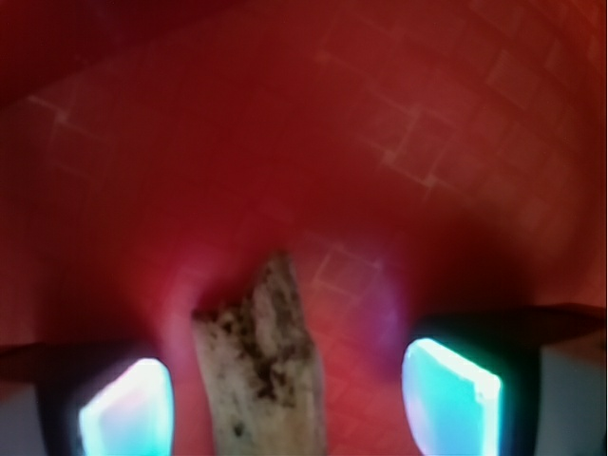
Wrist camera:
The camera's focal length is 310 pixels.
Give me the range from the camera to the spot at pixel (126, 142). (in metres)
I'd estimate 0.06 m.
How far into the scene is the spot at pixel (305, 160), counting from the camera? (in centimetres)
Roughly 7 cm.
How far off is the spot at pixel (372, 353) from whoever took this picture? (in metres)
The depth is 0.08 m.
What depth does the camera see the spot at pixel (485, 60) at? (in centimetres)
Its depth is about 6 cm.
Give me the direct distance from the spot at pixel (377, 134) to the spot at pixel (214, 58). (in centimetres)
I get 4 cm.
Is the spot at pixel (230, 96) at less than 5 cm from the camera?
no
